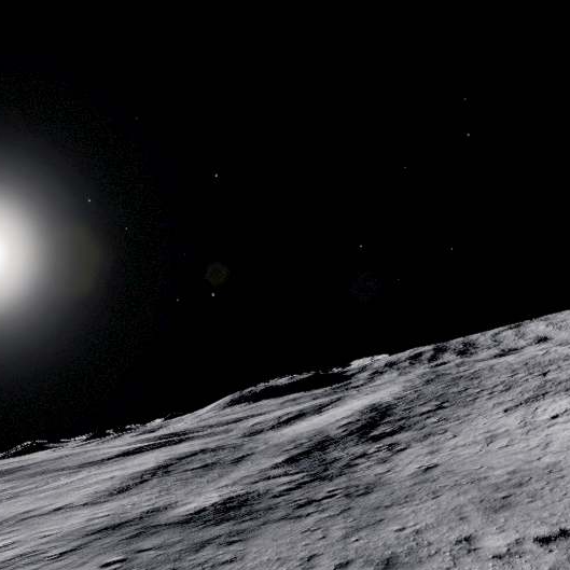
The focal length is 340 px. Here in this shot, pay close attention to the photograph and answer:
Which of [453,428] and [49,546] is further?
[453,428]

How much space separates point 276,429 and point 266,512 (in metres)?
31.1

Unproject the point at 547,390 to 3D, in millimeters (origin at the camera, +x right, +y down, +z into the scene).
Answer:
(19157, 7812, 25573)

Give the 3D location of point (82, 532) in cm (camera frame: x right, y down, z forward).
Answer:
(-901, 1106, 1530)

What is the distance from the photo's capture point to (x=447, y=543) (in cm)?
906

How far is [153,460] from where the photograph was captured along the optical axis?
34158mm

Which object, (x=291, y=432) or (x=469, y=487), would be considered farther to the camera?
(x=291, y=432)

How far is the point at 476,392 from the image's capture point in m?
30.5

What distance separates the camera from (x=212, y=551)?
11.0 meters

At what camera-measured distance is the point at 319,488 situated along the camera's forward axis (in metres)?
16.3

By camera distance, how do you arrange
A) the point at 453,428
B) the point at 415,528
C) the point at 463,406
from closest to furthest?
the point at 415,528, the point at 453,428, the point at 463,406

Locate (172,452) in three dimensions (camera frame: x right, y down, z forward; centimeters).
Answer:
(-1244, 1863, 3818)

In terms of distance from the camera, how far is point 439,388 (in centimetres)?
3719

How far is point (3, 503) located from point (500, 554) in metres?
35.8

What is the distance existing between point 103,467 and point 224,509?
30.1 m

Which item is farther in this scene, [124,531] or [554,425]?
[554,425]

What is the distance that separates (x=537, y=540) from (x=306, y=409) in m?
46.2

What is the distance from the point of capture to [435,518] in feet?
34.9

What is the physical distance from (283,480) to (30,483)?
113 feet

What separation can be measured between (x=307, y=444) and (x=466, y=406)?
41.4 ft

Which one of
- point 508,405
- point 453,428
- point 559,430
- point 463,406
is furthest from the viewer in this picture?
point 463,406

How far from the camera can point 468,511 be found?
421 inches

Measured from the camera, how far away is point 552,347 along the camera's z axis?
172 feet
